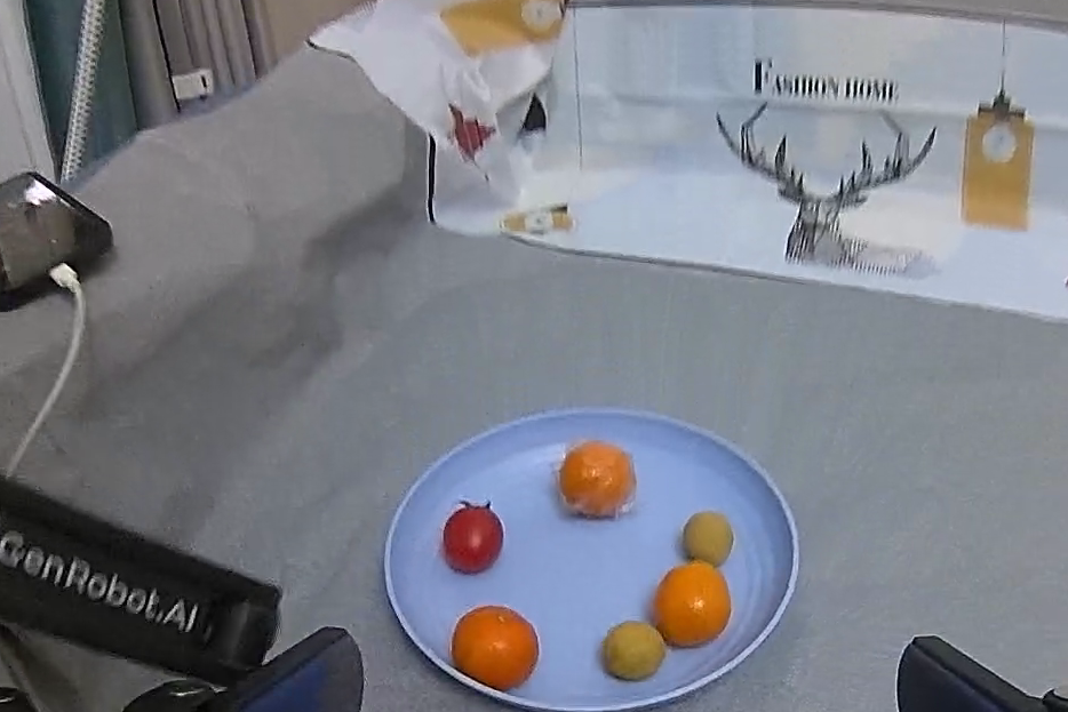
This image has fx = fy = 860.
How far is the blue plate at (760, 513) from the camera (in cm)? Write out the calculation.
Actual span ≈ 19.2 cm
Opposite edges: (383, 574), (798, 551)
Span in pixels = sqrt((798 - 383)^2 + (574 - 551)^2) = 416 px
Distance from the camera = focal length * actual span / span in pixels = 860 * 19.2 / 416 = 39.7 cm
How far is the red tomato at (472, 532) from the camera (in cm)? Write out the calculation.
Actual span ≈ 3.4 cm
Opposite edges: (469, 573), (475, 503)
Span in pixels = sqrt((475 - 469)^2 + (573 - 503)^2) = 70 px
Distance from the camera = focal length * actual span / span in pixels = 860 * 3.4 / 70 = 41.8 cm
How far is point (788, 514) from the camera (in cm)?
40.4
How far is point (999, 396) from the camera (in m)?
0.510
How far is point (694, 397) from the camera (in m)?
0.520
